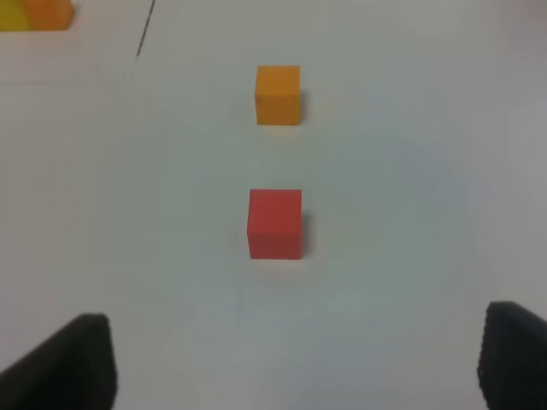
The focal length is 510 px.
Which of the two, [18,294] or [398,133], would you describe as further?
[398,133]

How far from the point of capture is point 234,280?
15.95 inches

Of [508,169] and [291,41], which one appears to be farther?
[291,41]

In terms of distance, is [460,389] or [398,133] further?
[398,133]

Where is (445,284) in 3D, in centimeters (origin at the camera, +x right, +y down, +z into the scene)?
(13.4, 5.9, 39.8)

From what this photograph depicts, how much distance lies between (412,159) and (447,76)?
0.417 feet

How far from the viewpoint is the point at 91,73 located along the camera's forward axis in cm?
56.0

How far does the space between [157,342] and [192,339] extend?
25 millimetres

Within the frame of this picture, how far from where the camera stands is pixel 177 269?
41.2cm

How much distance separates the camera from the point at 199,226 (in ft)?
1.43

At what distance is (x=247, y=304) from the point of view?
15.45 inches

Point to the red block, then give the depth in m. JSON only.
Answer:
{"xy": [275, 224], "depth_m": 0.388}

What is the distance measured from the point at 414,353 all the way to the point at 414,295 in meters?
0.05

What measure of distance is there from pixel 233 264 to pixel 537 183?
27.4 centimetres

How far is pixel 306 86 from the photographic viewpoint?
54.1cm

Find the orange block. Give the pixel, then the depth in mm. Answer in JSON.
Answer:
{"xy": [279, 95], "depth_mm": 475}

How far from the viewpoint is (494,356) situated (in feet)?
0.37

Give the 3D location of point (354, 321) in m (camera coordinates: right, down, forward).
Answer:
(0.061, 0.084, 0.382)

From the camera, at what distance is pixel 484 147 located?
1.585 feet
